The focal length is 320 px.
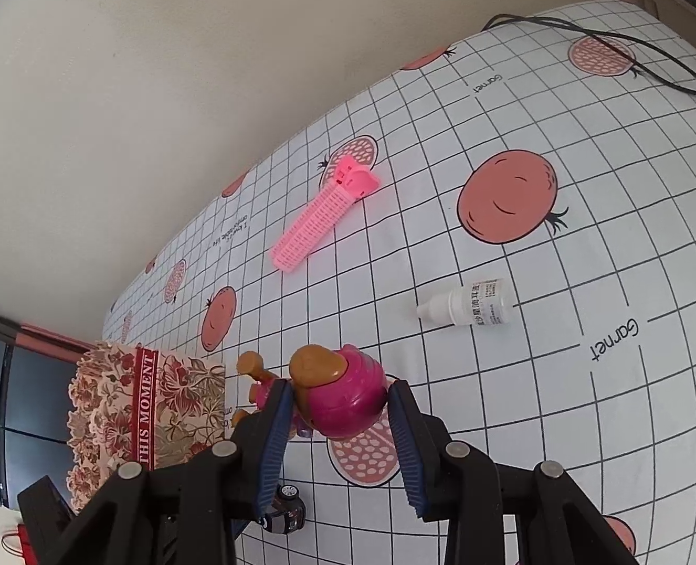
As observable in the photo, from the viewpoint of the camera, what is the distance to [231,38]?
282 millimetres

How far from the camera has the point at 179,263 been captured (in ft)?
1.476

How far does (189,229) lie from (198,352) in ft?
0.757

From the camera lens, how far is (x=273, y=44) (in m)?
0.299

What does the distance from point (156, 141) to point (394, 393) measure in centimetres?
49.7

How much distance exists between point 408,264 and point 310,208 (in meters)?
0.094

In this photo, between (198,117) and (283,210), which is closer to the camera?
(283,210)

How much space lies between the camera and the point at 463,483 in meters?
0.061

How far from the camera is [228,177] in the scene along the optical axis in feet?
1.597

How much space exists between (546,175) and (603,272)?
69 millimetres

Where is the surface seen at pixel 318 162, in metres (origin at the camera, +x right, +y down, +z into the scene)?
(-0.029, -0.121, 0.307)

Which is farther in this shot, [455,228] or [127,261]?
[127,261]

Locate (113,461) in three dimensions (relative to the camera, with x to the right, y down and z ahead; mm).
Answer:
(-176, 131, 165)

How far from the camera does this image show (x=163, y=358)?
0.233 m

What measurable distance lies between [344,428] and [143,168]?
534 mm

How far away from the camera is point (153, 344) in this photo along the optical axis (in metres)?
0.431

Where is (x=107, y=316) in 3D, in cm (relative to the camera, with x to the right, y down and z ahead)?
(-68.9, 8.5, 73.5)

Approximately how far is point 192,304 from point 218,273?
63mm

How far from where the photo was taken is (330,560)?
15.3 centimetres

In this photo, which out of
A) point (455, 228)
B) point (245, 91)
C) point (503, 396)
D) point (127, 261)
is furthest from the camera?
point (127, 261)

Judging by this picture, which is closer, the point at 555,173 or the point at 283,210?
the point at 555,173

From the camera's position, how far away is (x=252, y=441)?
2.98 inches

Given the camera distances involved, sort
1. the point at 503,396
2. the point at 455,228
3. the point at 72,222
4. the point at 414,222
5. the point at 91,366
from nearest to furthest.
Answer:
the point at 503,396
the point at 455,228
the point at 414,222
the point at 91,366
the point at 72,222
